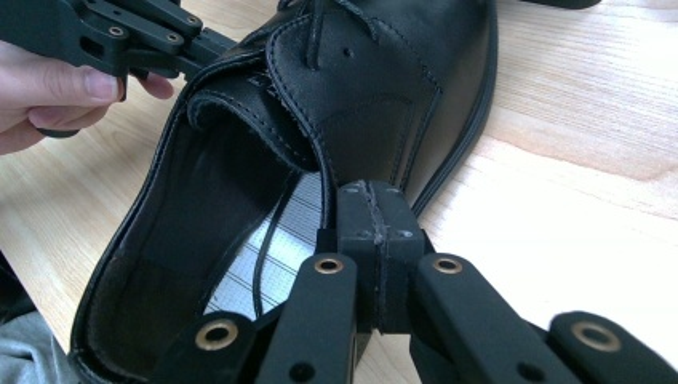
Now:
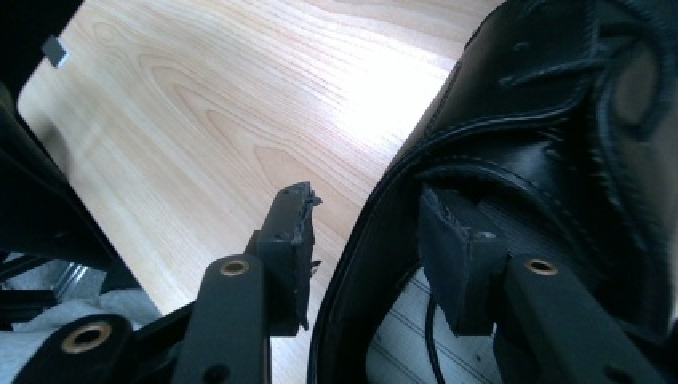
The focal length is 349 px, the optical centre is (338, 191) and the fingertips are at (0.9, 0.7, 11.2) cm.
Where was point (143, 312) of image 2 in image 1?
[39, 336]
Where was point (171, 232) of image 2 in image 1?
[68, 243]
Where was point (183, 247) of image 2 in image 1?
[76, 255]
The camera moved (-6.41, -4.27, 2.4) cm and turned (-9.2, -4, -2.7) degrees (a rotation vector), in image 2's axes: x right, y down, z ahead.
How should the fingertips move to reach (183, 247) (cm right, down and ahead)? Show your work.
Match in image 1: (76, 255)
Lens distortion: small
Corrected for the turn = (76, 255) rotated by (9.2, 4, 2.7) degrees = (114, 186)
Parallax in x = 114 - 183 = -69 px
Pixels from centre = 114 - 338 = -224 px
Depth = (focal length * move right - pixels from centre * move ahead) / parallax = (349 * (-6.41) - (-224) * 2.4) / (-69) = (-2237.09 - (-537.6)) / (-69) = -1699.49 / (-69) = 24.6 cm
Right of the camera = (x - centre x) * depth / focal length = (183 - 338) * 24.6 / 349 = -10.9 cm
Down from the camera = (y - centre y) * depth / focal length = (247 - 191) * 24.6 / 349 = 3.9 cm
Offset = (right, down, depth) - fingertips = (-10.9, 3.9, 24.6) - (0.9, 0.7, 11.2) = (-11.8, 3.2, 13.4) cm
Is that point where the fingertips would close? no
